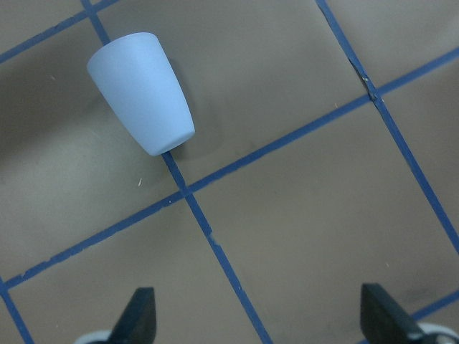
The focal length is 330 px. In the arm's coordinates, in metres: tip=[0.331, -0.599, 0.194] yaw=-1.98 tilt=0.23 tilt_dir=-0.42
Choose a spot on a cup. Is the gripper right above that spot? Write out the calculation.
Cup: at (131, 72)
Going straight down, the gripper lands at: (243, 248)
Offset right in the image ≈ -0.101 m
Offset up in the image ≈ 0.170 m
Image right, in the arm's axes = (cos(yaw), sin(yaw)) = (cos(-1.98), sin(-1.98)) = (-0.398, -0.917)
Image up, in the arm's axes = (-sin(yaw), cos(yaw)) = (0.917, -0.398)
Move = offset right * image right + offset up * image up = -0.101 * (-0.398, -0.917) + 0.170 * (0.917, -0.398) = (0.196, 0.025) m
Goal = tip + move = (0.331, -0.599) + (0.196, 0.025) = (0.527, -0.574) m
Length of the move = sqrt(0.196^2 + 0.025^2) = 0.198 m
Lined up (within 0.02 m)? 0.198 >= 0.02, so no
